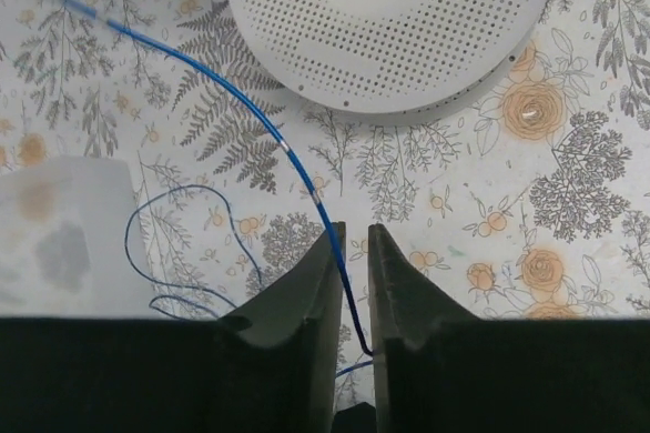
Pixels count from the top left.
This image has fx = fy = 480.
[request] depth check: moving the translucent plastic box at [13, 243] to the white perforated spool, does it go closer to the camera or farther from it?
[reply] Closer.
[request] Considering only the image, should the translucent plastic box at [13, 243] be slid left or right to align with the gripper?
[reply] Right.
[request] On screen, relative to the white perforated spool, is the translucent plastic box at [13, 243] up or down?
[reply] Down.
